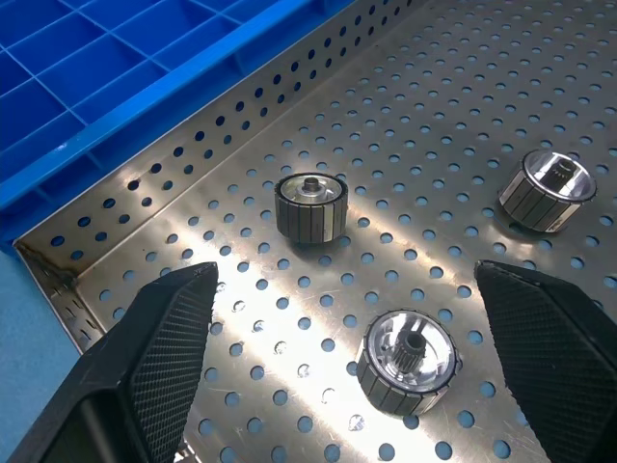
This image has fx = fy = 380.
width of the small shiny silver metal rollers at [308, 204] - 36 millimeters.
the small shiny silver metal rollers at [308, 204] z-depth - 186 millimeters.
